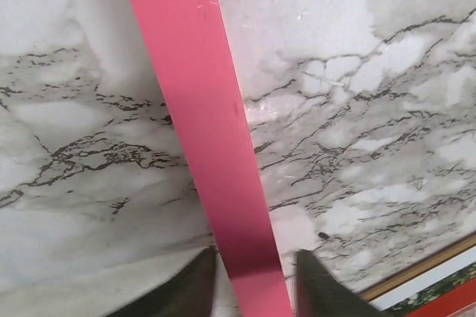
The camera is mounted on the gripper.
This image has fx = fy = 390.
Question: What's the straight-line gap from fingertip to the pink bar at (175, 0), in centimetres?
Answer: 9.0

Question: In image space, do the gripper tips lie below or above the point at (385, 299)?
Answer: above

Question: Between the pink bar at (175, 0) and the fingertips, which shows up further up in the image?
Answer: the pink bar at (175, 0)

